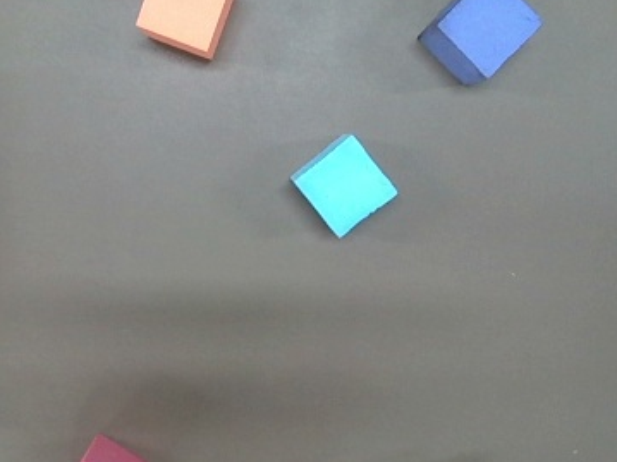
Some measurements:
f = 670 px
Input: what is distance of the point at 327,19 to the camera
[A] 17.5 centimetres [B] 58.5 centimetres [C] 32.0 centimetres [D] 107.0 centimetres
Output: B
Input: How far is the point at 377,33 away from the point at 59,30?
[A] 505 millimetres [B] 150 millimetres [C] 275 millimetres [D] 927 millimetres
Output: C
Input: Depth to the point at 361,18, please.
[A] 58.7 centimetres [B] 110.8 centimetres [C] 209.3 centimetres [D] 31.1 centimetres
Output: A
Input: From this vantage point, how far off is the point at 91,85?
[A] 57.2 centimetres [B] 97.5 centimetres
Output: A
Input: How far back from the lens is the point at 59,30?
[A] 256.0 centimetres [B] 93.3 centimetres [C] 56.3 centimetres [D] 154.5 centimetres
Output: C
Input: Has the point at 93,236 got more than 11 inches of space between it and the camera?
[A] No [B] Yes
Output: B
